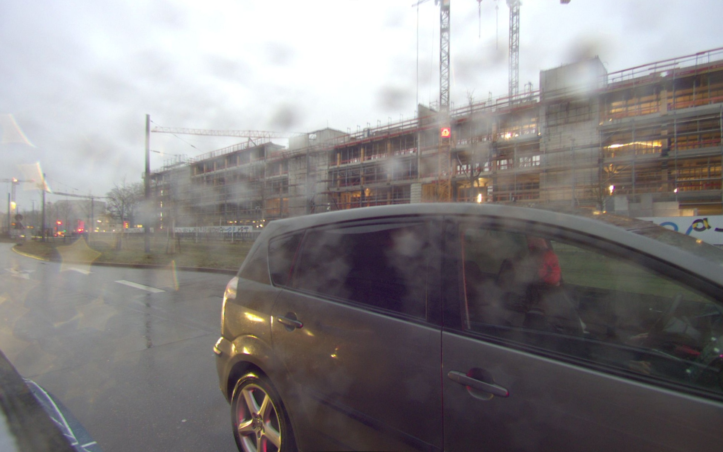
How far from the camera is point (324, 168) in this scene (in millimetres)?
66284

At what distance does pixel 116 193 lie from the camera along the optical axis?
98.3 feet

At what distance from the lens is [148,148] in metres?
27.3

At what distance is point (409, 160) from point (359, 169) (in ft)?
35.0

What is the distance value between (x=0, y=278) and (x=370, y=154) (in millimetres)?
56804

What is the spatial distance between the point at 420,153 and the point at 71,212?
146ft

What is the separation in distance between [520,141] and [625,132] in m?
10.0

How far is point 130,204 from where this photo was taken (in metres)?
30.8

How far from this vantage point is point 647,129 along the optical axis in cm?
3764

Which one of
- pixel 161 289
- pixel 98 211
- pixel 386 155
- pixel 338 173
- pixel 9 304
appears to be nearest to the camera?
pixel 9 304

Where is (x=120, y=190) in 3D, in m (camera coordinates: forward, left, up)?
(29.94, 18.74, 2.66)

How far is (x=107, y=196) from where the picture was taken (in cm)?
2960

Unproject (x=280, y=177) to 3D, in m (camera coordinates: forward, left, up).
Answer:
(75.02, 15.02, 9.13)

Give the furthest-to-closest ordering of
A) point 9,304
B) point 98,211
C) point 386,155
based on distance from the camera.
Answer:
point 386,155
point 98,211
point 9,304

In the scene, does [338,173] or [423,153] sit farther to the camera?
[338,173]

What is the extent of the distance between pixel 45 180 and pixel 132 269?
2150 inches

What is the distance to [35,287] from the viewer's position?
9892mm

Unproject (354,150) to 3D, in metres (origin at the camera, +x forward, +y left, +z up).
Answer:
(64.27, 0.29, 12.40)

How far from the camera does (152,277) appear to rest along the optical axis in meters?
11.5

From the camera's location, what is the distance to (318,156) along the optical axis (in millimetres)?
67476

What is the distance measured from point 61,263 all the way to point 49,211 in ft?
142

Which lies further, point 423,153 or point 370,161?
point 370,161

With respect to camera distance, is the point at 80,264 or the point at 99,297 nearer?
the point at 99,297
